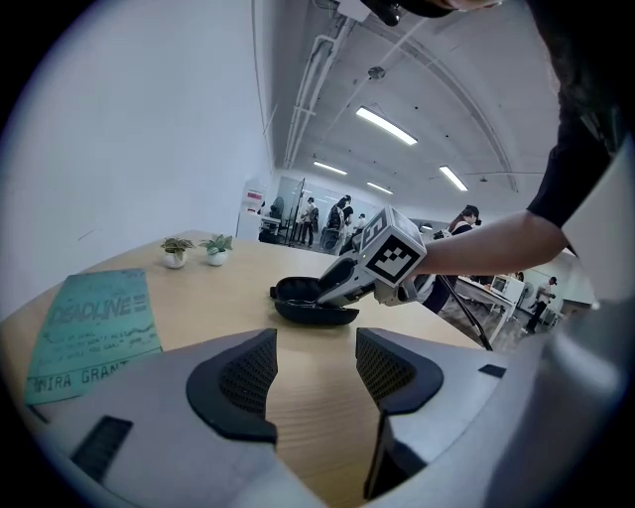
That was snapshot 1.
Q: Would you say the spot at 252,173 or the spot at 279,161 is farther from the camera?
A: the spot at 279,161
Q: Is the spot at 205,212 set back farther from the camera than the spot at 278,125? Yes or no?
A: no
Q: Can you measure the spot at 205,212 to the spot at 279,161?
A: about 4.95 m
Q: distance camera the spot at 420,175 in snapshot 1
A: about 4.39 m
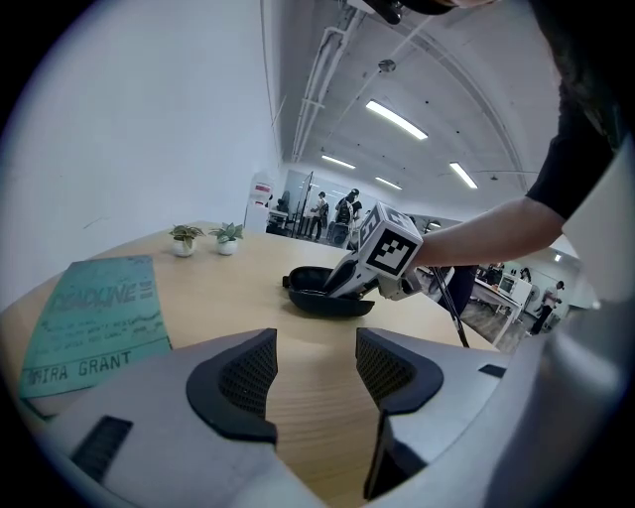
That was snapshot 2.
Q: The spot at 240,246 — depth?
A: about 0.49 m
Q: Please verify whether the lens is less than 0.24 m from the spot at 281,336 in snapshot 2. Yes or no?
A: yes
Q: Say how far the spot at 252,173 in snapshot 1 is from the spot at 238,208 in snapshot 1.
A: about 0.70 m
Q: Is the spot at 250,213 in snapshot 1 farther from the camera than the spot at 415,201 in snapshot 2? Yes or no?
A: no
